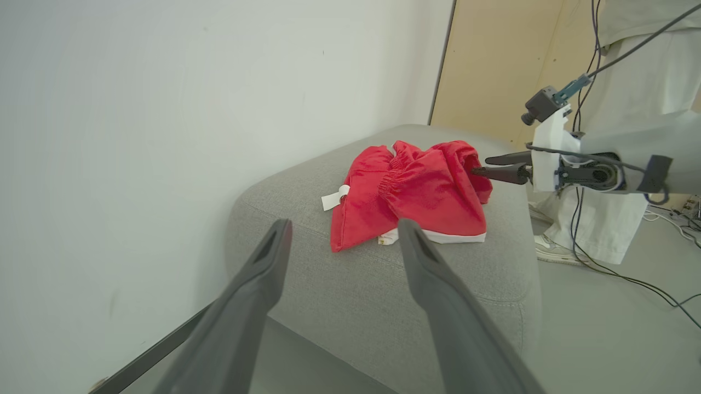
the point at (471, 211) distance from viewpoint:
388 millimeters
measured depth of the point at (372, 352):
397 millimeters
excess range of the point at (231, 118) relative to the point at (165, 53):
134 millimeters
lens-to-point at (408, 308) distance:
355 millimeters
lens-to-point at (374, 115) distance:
1054 millimeters
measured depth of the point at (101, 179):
362 millimeters
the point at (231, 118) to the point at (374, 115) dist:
647 millimeters
